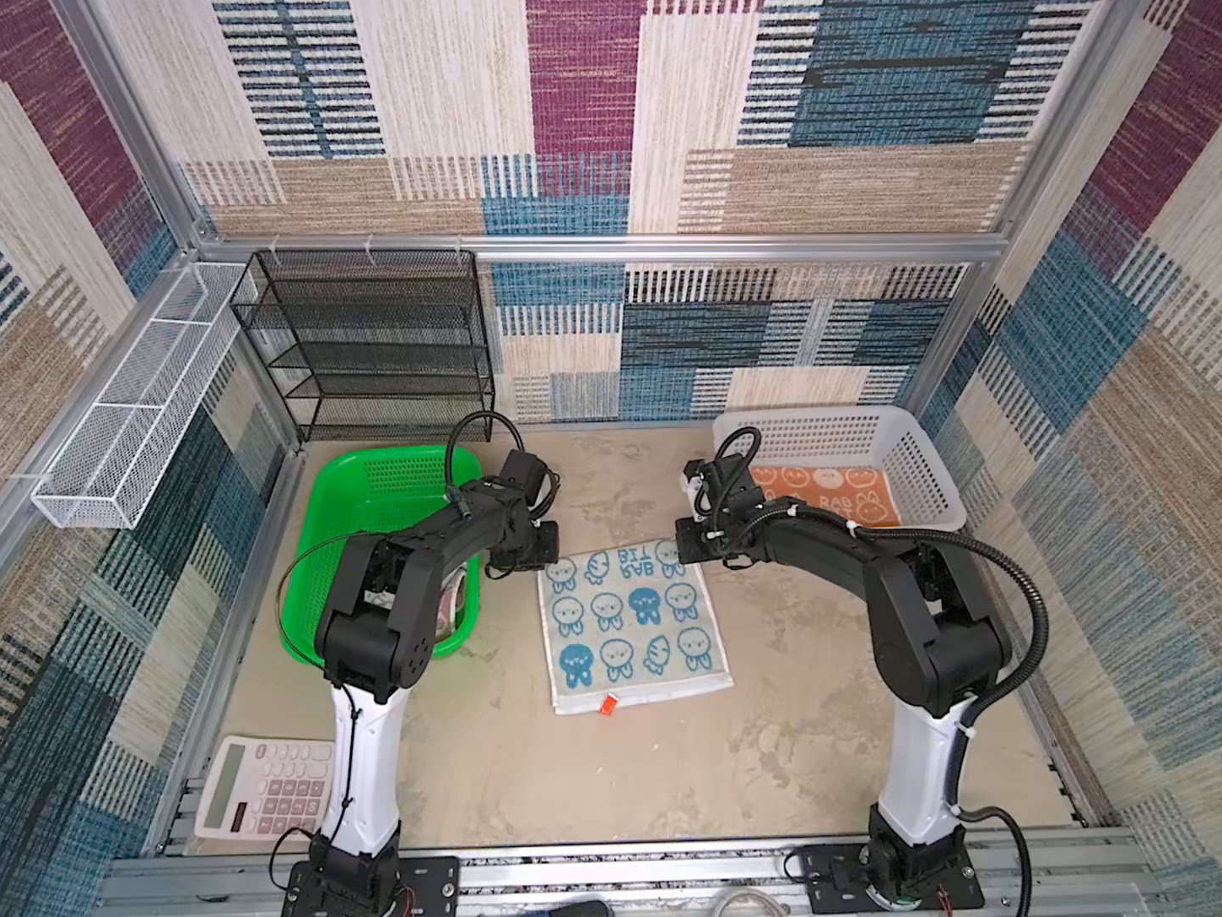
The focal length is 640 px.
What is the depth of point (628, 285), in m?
1.04
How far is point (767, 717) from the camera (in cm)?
88.0
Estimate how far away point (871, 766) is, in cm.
84.0
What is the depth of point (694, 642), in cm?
93.8
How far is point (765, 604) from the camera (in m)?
0.99
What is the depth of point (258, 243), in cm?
94.0
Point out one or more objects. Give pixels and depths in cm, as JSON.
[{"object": "white wire mesh tray", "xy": [110, 466], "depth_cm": 71.9}, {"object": "black wire mesh shelf", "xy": [367, 344], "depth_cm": 111.6}]
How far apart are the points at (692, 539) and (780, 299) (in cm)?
45.3
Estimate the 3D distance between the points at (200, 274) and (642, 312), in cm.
67.2
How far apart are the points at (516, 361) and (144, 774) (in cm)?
81.9
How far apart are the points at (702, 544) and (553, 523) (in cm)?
21.8
